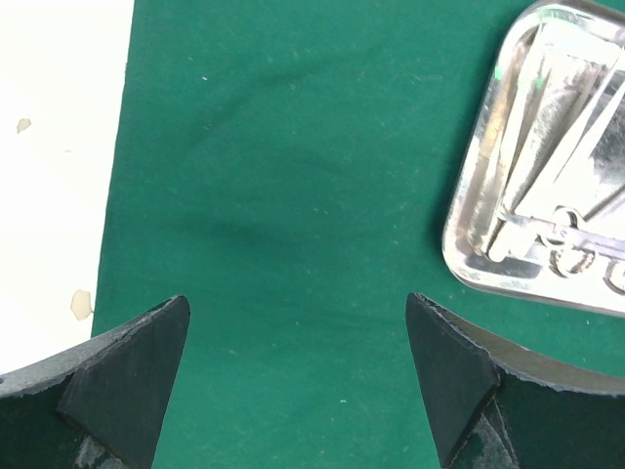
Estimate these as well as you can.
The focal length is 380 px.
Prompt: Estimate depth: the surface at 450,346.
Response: About 100 millimeters

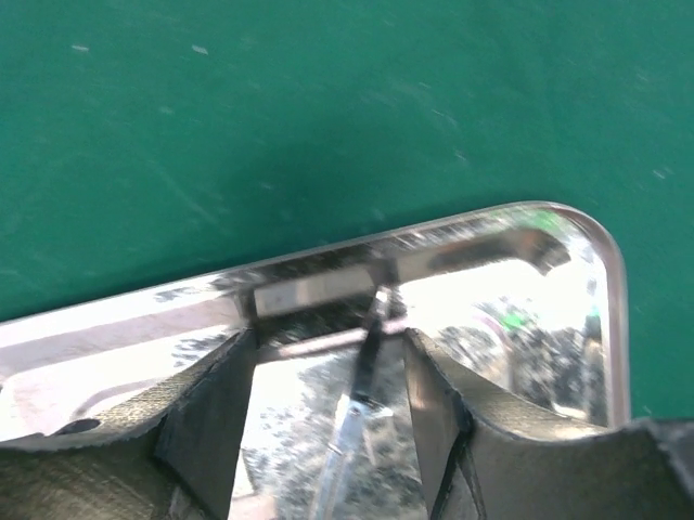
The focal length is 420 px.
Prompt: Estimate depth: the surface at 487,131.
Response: About 137 millimeters

